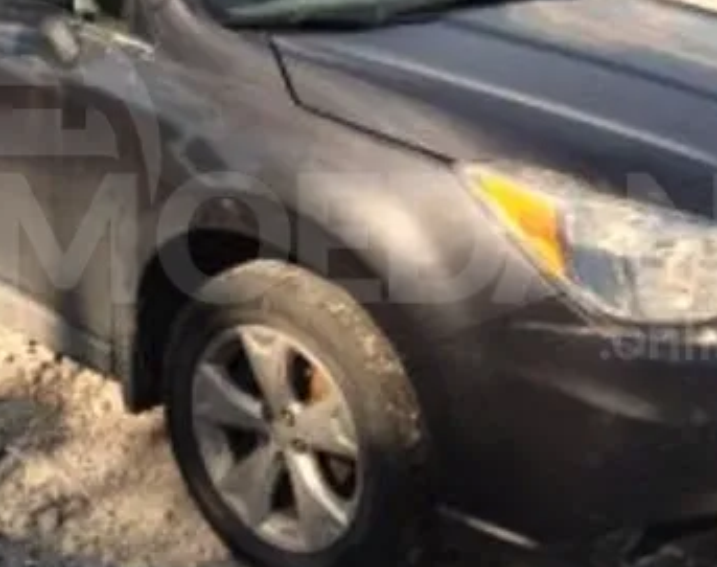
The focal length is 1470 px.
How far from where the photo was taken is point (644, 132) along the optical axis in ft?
9.76

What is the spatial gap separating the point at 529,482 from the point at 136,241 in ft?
3.55

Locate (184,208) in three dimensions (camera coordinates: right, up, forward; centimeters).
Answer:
(-38, 17, 322)

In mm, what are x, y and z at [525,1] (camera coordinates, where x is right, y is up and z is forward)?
(441, 744, 3843)

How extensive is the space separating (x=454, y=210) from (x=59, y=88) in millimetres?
1144

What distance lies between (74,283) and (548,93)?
1.26m

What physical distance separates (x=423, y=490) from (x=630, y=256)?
0.65 metres

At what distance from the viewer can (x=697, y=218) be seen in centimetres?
279

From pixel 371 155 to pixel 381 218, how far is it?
139 mm

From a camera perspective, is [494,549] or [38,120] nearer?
[494,549]

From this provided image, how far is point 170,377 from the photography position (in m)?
3.40

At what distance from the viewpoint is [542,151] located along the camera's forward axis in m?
2.86

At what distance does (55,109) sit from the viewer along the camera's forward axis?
3.48 metres

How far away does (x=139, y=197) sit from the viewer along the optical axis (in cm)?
332

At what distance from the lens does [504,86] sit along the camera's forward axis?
10.2ft

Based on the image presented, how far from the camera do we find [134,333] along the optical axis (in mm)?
3436

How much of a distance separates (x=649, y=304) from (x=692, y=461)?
1.00 ft

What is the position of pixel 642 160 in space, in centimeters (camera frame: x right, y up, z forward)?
(55, 24, 287)

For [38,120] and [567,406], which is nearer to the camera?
[567,406]

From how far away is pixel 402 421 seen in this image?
9.71ft
